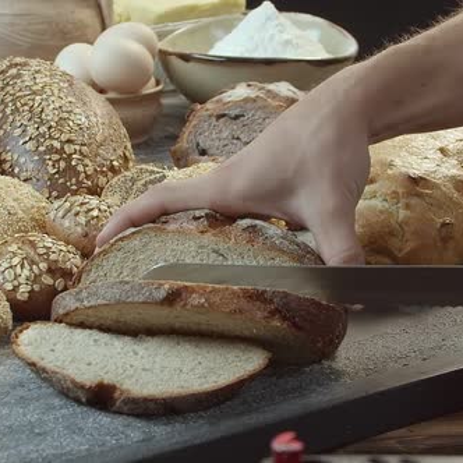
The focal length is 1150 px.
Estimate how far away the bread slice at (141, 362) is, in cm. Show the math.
Opposite edges: (10, 340), (267, 366)
Real span: about 35.4 cm
Span in the image = sqrt((267 - 10)^2 + (366 - 340)^2) = 258 px
Depth = focal length * real span / span in the image = 1150 * 35.4 / 258 = 157.8 cm
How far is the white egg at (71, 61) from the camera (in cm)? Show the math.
Opposite edges: (90, 44), (90, 85)
Real span: about 10.0 cm
Span in the image = 85 - 44 = 41 px
Depth = focal length * real span / span in the image = 1150 * 10.0 / 41 = 280.5 cm
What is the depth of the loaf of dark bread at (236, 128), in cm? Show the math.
Opposite edges: (172, 158), (303, 91)
Real span: about 31.2 cm
Span in the image = sqrt((303 - 172)^2 + (158 - 91)^2) = 147 px
Depth = focal length * real span / span in the image = 1150 * 31.2 / 147 = 244.1 cm
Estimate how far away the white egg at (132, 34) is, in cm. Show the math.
Opposite edges: (98, 36), (158, 51)
Real span: about 15.3 cm
Span in the image = sqrt((158 - 98)^2 + (51 - 36)^2) = 62 px
Depth = focal length * real span / span in the image = 1150 * 15.3 / 62 = 283.8 cm
